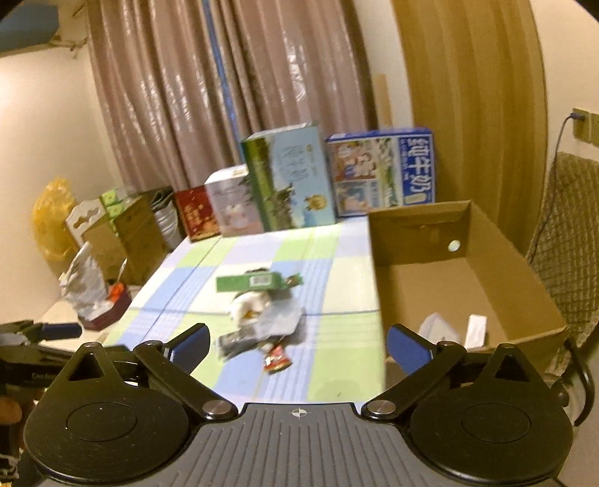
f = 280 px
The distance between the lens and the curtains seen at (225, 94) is 135.4 cm.
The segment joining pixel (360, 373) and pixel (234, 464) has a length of 35.8 cm.
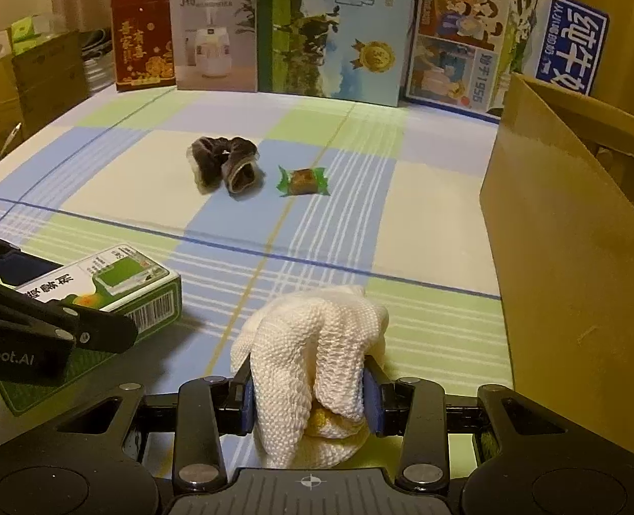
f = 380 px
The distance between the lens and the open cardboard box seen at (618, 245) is 11.2 cm.
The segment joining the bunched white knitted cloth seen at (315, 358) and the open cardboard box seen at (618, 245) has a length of 12.0 cm.
